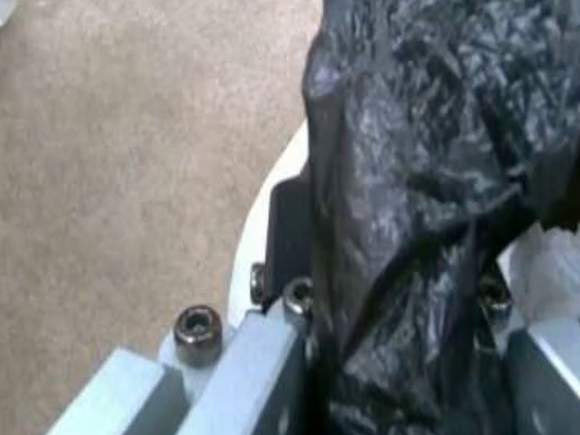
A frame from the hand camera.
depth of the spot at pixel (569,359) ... 83mm
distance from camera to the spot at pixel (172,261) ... 617mm
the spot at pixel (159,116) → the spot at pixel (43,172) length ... 153mm
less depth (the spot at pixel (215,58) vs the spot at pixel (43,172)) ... the spot at pixel (43,172)
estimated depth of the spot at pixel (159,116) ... 715mm
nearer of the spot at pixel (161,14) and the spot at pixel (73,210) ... the spot at pixel (73,210)
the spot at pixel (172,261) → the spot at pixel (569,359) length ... 562mm
